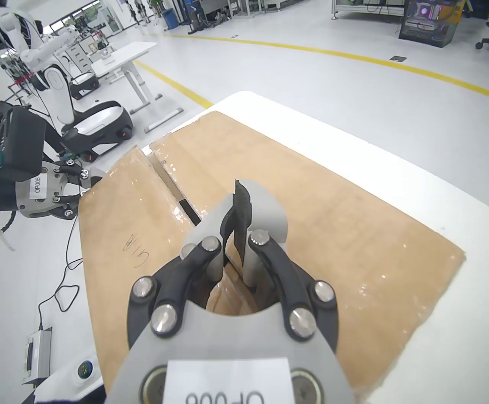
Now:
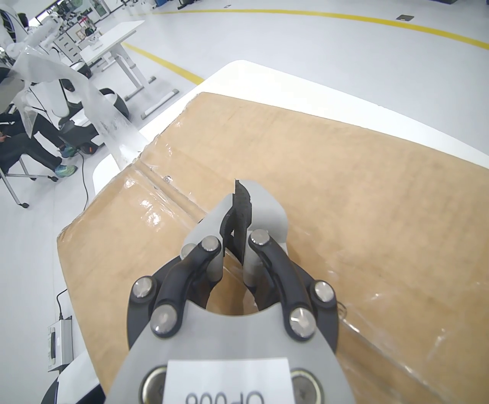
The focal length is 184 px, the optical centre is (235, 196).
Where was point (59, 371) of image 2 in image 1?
[33, 384]
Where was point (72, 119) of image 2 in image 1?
[75, 127]
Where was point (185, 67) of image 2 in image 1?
[191, 88]
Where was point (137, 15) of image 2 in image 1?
[148, 35]
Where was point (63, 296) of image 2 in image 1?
[46, 305]
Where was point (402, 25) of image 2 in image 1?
[396, 65]
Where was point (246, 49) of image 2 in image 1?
[250, 77]
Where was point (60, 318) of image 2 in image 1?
[40, 328]
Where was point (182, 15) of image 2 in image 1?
[192, 40]
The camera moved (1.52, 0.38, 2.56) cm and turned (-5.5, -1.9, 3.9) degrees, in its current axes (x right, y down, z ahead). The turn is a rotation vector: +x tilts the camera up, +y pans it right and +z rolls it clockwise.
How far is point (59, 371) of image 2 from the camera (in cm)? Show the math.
Same point in image 1: (33, 384)
Lens distortion: too large to triangulate
Depth by eye ≈ 85.4 cm
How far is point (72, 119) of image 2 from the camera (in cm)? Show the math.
Same point in image 1: (75, 127)
Lens distortion: too large to triangulate
Depth by eye ≈ 166.0 cm
